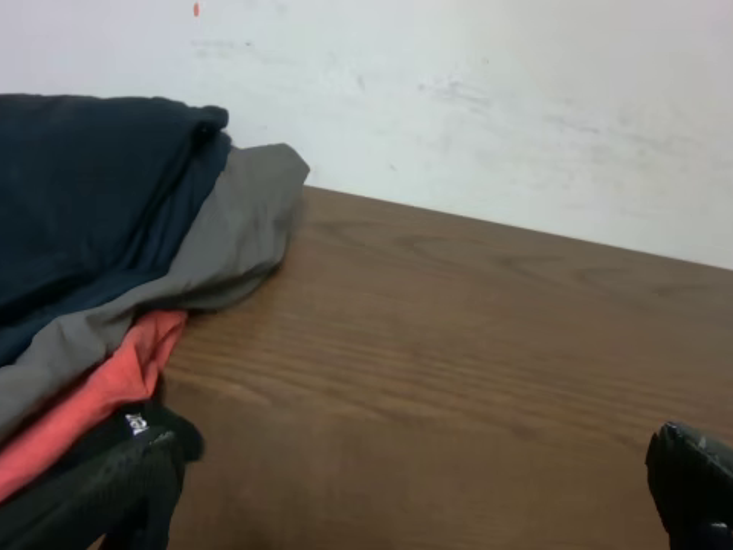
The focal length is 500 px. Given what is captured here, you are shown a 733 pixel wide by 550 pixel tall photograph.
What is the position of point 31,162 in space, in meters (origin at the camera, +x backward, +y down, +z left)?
(-0.375, -0.079, 0.236)

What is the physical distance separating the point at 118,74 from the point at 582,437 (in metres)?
0.581

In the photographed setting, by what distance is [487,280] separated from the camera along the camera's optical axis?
1.643 feet

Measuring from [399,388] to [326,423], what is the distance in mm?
62

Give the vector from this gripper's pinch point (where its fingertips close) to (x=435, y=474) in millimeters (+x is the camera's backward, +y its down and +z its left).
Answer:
(-199, 86, -33)

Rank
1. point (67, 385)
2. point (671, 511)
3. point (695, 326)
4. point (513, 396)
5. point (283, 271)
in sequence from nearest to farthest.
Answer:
point (671, 511) → point (67, 385) → point (513, 396) → point (283, 271) → point (695, 326)

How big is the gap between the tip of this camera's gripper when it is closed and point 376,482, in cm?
20.7

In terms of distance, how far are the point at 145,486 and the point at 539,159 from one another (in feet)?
1.909

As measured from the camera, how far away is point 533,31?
1.690 feet

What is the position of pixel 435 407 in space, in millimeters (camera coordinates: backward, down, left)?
(-340, 91, -49)

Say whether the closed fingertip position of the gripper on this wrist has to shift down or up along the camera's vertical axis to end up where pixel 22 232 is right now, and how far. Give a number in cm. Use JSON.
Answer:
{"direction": "up", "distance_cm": 6.0}

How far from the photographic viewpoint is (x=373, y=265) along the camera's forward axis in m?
0.487

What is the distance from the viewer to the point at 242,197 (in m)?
0.441

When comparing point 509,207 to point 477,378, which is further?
point 509,207

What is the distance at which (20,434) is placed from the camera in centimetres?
23.6

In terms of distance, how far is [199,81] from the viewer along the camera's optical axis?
1.842 ft

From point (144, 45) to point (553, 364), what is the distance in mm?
523

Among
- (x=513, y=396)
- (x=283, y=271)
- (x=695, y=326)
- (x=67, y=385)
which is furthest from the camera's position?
(x=695, y=326)

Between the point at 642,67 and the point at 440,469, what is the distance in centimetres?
49.5

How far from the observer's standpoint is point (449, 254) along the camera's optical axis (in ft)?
1.754

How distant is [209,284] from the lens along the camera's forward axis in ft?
1.156

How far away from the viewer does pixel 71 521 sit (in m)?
0.070

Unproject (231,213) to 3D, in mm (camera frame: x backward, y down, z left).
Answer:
(-417, -50, 108)

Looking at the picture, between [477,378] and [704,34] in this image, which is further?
[704,34]

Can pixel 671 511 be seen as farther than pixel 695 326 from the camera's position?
No

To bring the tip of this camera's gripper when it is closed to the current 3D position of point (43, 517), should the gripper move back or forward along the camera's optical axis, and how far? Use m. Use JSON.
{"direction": "back", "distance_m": 0.028}

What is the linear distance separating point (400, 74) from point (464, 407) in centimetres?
37.4
